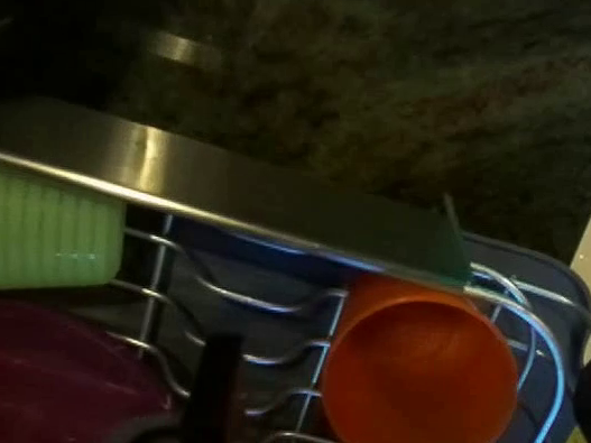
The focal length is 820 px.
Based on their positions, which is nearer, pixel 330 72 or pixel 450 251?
pixel 450 251

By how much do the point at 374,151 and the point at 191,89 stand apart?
9.7cm

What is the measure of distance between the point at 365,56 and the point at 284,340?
152 millimetres

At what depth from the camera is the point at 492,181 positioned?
0.423m

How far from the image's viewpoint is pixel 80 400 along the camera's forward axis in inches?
17.03

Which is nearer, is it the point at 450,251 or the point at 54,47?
the point at 450,251

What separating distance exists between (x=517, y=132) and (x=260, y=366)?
0.593ft

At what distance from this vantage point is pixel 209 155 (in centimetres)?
36.3

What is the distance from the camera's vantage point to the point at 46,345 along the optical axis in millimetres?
422

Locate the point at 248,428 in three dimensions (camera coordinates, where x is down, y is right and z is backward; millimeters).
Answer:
(117, -26, -457)

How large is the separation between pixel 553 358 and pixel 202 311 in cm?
18.3

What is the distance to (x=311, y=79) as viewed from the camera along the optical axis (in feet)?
1.343

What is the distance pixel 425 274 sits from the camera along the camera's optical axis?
1.021ft

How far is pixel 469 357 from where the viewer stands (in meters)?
0.340

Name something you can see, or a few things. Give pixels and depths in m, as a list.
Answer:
- upright orange cup [418,380]: 0.357 m
- dish rack [257,305]: 0.427 m
- purple plate [22,377]: 0.431 m
- light green ridged cup [3,220]: 0.327 m

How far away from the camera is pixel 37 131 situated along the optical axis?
0.339 meters

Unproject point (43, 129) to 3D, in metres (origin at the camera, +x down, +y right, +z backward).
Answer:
(-0.037, -0.103, -0.343)
